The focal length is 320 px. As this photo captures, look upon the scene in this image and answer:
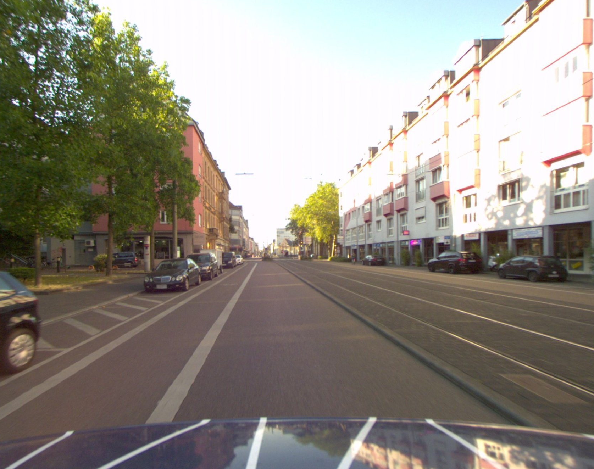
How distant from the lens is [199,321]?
25.4ft

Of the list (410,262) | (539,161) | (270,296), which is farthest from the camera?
(410,262)

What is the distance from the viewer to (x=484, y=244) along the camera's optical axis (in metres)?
26.5

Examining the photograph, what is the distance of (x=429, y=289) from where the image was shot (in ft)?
40.1

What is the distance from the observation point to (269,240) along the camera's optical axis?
76.2 meters

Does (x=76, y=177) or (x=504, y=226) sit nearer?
(x=76, y=177)

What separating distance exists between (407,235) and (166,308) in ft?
113

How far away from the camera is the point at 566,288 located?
13779 mm

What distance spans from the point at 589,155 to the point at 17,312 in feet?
80.1

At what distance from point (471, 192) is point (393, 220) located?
45.4 ft

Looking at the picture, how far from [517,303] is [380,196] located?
41207 millimetres

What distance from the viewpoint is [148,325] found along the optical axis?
7.32 m

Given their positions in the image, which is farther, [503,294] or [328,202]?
[328,202]

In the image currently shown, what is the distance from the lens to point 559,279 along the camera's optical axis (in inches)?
708

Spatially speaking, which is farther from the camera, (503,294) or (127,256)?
(127,256)

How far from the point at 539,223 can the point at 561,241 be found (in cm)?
263

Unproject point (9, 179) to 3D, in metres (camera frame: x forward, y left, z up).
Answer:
(12.33, 11.97, 2.27)

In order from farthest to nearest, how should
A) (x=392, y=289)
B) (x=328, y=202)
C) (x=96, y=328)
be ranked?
(x=328, y=202) > (x=392, y=289) > (x=96, y=328)

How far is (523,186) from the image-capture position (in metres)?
22.8

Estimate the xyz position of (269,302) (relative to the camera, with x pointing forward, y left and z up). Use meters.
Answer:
(10.66, 1.00, -2.31)

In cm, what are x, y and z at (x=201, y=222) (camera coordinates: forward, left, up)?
(3928, 1210, 144)

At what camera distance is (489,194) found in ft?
85.7

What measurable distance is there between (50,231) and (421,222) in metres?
33.5
